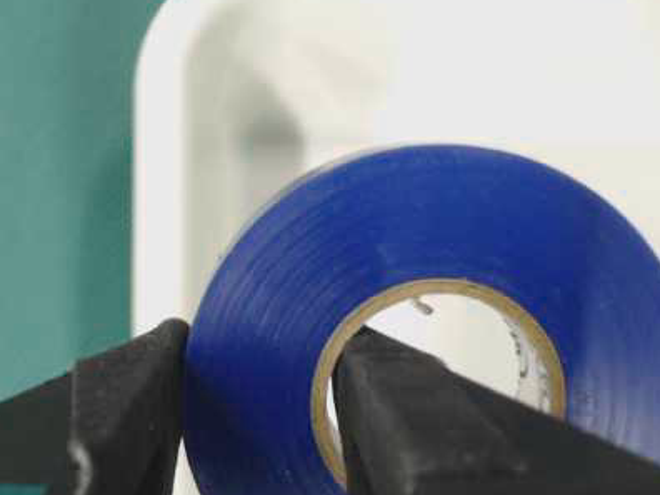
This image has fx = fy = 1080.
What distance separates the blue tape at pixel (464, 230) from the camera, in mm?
147 mm
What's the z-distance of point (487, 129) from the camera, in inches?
10.5 in
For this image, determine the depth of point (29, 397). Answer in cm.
11.1 cm
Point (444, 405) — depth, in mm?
111 mm
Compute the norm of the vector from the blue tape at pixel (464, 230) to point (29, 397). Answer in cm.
6.4 cm
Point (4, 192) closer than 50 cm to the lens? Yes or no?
Yes
